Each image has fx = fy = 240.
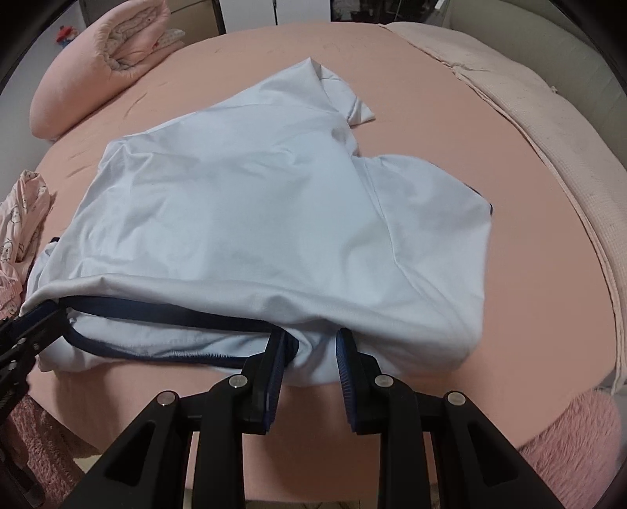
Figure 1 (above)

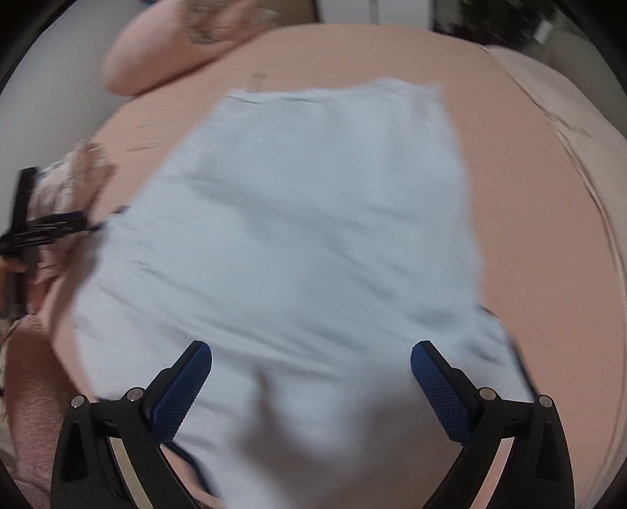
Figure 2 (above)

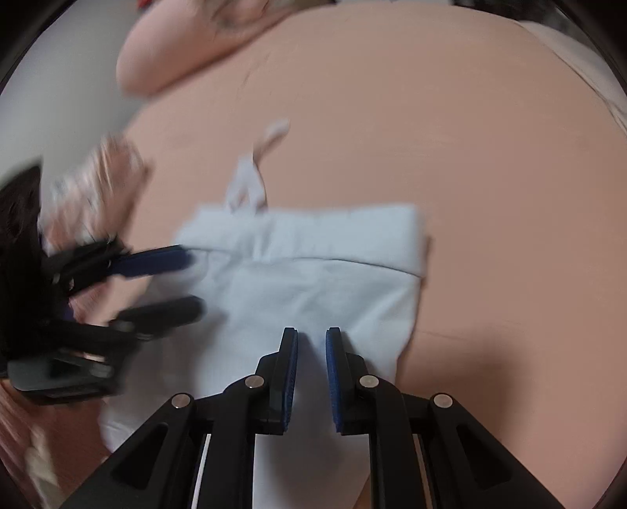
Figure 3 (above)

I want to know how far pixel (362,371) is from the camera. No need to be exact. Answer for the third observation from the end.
roughly 8 cm
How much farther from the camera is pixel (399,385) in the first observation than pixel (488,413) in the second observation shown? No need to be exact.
2 cm
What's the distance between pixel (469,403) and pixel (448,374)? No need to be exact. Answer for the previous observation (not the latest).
roughly 2 cm
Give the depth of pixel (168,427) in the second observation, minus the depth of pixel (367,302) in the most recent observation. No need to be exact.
-5 cm
